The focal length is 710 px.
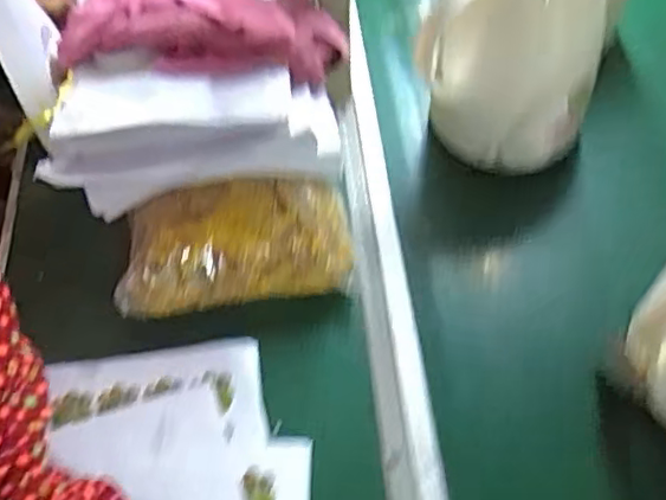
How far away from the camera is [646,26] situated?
0.696m

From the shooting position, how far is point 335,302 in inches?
23.07

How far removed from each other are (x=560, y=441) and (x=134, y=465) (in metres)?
0.344

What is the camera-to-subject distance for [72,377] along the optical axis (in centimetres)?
56.6

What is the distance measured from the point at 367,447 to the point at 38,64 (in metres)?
0.411

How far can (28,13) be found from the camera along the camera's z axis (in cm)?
56.7

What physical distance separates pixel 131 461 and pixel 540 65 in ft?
1.494

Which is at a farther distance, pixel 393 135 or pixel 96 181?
pixel 393 135

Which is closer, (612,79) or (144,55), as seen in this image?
(144,55)

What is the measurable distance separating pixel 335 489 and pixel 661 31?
1.715 feet

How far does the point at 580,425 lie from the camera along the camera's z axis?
0.593 metres

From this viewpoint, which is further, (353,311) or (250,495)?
(353,311)

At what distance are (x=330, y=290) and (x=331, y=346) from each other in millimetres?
46

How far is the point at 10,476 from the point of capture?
0.348 m

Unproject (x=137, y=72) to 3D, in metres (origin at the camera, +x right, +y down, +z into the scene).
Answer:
(-0.157, -0.143, 0.573)

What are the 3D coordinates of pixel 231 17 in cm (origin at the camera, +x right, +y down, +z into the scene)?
(-7.8, -17.8, 54.6)

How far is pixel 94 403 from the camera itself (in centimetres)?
56.0

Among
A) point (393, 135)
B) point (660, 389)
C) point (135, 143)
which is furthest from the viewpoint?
point (393, 135)

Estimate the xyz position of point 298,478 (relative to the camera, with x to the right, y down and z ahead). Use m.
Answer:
(-0.026, 0.169, 0.531)

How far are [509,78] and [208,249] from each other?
29.1 centimetres

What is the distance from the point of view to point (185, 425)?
54.8 cm

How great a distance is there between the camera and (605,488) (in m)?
0.573

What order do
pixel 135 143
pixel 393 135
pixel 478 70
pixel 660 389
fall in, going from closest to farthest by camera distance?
pixel 660 389
pixel 135 143
pixel 478 70
pixel 393 135
